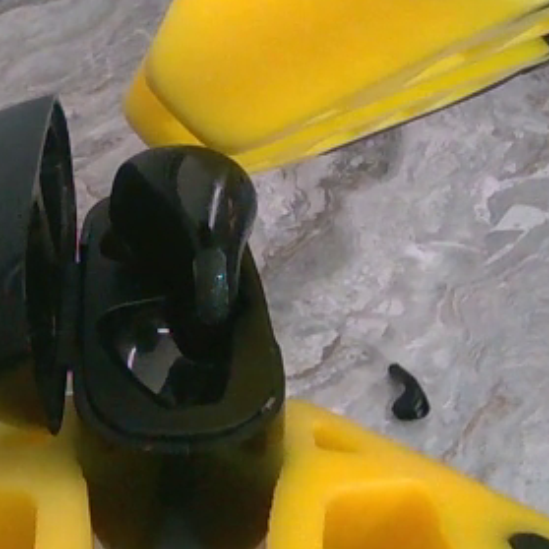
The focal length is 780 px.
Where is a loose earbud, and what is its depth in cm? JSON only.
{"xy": [406, 390], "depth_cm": 35.1}
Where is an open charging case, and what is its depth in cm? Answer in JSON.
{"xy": [168, 429], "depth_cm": 6.6}
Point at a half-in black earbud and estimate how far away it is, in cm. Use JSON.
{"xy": [187, 213], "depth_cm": 7.6}
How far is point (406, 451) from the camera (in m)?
0.074
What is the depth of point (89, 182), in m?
0.511
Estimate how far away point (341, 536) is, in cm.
6.9
